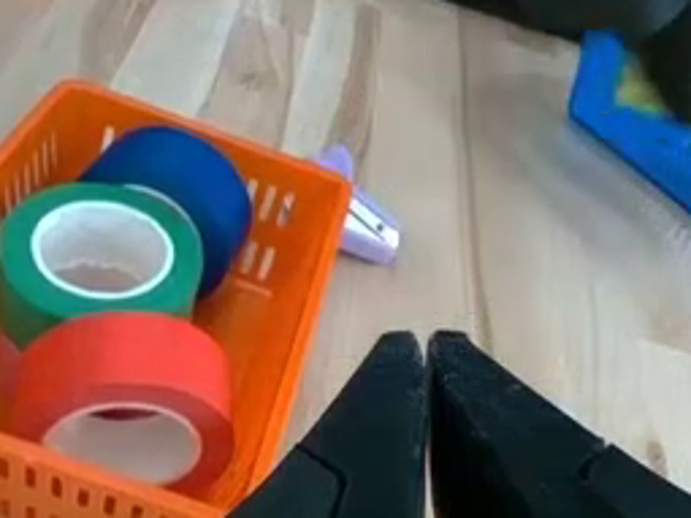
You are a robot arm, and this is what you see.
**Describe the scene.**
An orange plastic basket holding rolls of blue, green and red tape sits on a light wooden table. A small purple object lies just beside the basket, and part of a blue item is at the upper right. Black gripper fingers reach in from the bottom, and something dark is at the top right.

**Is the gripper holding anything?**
No, its black fingers are together with nothing visible between them.

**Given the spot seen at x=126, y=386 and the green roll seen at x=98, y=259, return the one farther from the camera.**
the green roll

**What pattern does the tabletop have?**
It has a light wood grain with some darker brown streaks.

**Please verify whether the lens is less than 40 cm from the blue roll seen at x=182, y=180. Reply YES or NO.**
YES

